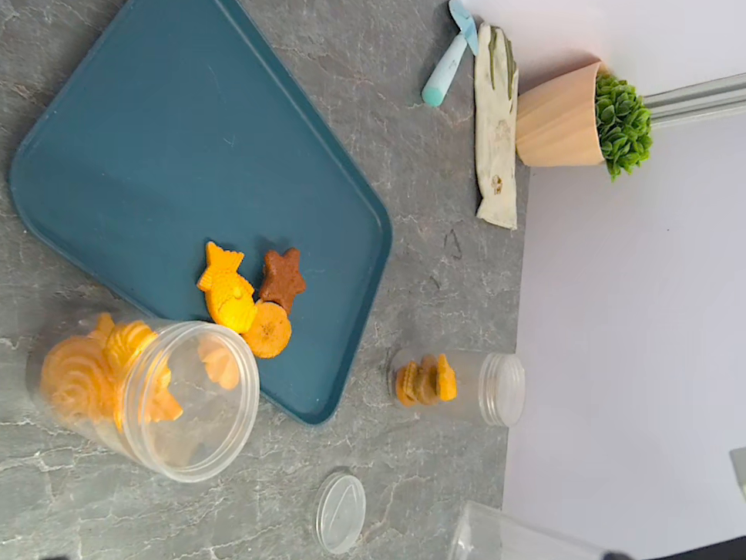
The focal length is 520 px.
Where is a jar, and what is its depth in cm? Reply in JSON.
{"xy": [456, 385], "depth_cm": 50.4}
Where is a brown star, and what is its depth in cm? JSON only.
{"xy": [281, 285], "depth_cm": 39.9}
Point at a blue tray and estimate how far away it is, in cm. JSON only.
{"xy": [179, 147], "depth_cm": 35.2}
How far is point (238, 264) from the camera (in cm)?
37.6
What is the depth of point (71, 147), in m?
0.299
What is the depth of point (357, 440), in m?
0.501
